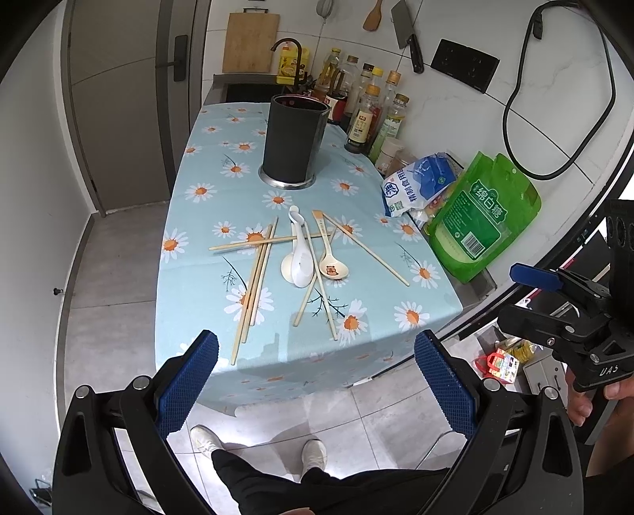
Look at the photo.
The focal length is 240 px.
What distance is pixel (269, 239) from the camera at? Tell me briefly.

35.3 cm from the camera.

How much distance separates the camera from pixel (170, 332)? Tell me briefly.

About 24.8 cm.

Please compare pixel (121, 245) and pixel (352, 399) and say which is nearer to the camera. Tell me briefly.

It looks like pixel (352, 399) is nearer.

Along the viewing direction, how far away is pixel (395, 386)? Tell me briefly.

The camera is 113.4 cm from pixel (395, 386).

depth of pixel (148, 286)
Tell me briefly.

Looks like 113.3 cm.

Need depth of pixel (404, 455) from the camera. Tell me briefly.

Roughly 90.4 cm from the viewpoint.

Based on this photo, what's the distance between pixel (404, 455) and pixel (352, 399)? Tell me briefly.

Roughly 44.1 cm.

